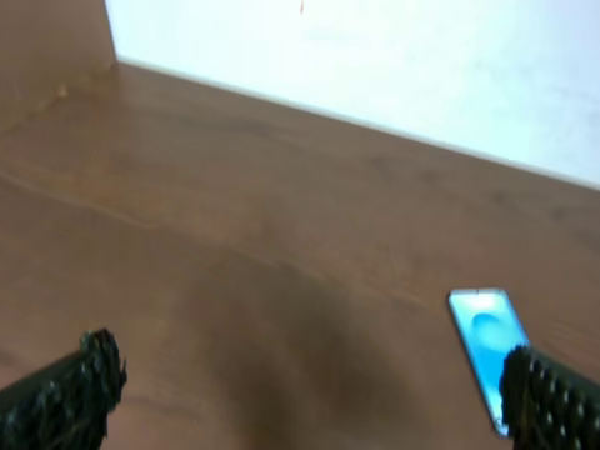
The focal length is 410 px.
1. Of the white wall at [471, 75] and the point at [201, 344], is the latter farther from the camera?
No
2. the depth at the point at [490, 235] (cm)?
The depth is 55.7cm.
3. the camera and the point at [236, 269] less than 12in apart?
No
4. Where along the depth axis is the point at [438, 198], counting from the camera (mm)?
Close to 598mm.
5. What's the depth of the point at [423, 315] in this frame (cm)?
45.8cm, roughly.
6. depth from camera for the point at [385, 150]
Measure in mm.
Somewhere near 665mm.
